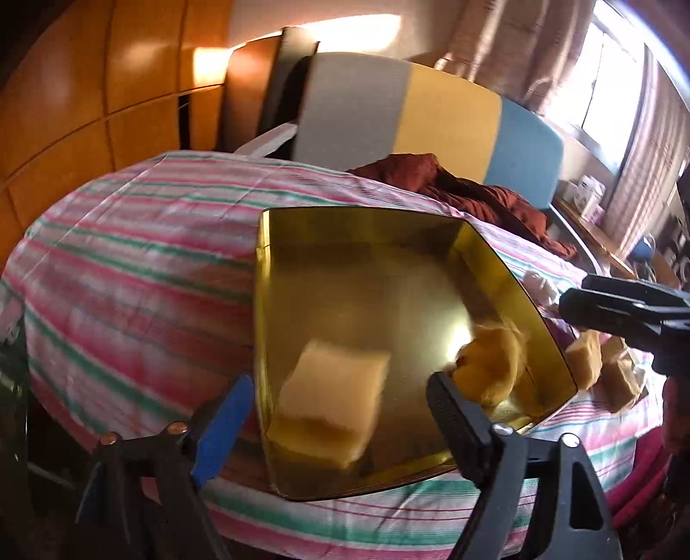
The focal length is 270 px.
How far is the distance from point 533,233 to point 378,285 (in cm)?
58.1

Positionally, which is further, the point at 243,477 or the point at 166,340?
the point at 166,340

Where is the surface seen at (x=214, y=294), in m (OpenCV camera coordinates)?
(-0.128, -0.007, 0.250)

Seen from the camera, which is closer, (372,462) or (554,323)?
(372,462)

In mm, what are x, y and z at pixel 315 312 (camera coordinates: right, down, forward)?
(-23, 12, 251)

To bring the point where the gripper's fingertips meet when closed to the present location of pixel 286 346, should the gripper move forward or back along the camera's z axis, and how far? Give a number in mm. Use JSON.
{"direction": "forward", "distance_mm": 90}

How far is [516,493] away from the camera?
4.2 centimetres

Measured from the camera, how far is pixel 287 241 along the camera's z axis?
307mm

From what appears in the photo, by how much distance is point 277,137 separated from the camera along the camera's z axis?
721 mm

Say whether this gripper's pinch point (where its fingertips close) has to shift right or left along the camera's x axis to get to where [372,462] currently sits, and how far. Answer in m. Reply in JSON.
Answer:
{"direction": "right", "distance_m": 0.025}

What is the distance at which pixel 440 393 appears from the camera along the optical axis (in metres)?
0.097

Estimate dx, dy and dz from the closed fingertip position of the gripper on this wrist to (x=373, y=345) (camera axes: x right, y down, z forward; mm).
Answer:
(31, 5, 105)

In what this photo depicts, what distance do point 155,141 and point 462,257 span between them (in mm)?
1064

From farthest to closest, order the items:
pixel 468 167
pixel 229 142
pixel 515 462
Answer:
pixel 229 142
pixel 468 167
pixel 515 462

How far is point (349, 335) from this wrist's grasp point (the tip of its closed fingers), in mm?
108

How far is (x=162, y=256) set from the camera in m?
0.274

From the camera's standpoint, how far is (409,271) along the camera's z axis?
0.312 metres

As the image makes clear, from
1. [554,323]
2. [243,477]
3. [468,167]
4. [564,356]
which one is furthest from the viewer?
[468,167]

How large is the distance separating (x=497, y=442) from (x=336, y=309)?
203 mm

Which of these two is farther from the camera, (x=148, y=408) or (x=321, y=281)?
(x=321, y=281)

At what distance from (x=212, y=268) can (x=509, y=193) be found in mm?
731

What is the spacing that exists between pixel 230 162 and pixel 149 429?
0.530 metres

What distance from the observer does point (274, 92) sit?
82.1cm

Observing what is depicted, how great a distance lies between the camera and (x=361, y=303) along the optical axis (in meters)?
0.267

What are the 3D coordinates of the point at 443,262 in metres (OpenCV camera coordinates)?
(0.142, -0.051, 0.338)

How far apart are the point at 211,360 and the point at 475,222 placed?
501mm

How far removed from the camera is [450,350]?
244mm
